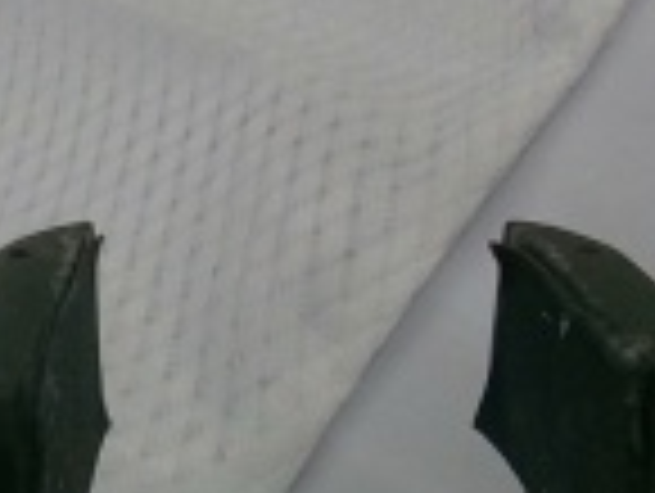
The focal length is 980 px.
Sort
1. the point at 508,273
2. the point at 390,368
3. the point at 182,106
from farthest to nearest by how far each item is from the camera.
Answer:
the point at 182,106
the point at 390,368
the point at 508,273

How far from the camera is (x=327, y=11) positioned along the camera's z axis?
204mm

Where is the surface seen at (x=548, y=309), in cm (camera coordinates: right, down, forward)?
(2.1, 0.6, 9.4)

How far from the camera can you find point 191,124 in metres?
0.192

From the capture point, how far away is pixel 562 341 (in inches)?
3.60

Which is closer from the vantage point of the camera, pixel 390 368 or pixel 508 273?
pixel 508 273

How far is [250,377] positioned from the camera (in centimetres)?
16.3

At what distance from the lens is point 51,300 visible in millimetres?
88

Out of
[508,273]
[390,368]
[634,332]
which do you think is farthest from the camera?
[390,368]

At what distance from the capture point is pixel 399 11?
0.202 meters

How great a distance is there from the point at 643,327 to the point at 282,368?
0.285 ft

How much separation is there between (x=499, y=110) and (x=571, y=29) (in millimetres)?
24

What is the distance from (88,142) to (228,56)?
0.109 feet

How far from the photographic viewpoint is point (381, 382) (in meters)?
0.161

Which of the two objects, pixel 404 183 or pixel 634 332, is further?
pixel 404 183

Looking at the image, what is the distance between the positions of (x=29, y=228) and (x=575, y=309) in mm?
126

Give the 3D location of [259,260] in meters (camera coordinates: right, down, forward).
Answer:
(-0.012, 0.003, 0.175)

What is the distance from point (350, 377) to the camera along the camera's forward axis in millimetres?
162

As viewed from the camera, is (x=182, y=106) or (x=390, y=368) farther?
(x=182, y=106)

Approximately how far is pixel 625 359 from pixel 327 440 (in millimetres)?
83

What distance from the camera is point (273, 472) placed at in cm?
15.5

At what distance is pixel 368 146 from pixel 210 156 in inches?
1.19

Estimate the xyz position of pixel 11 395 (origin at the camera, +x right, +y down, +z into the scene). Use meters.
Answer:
(-0.024, 0.011, 0.072)
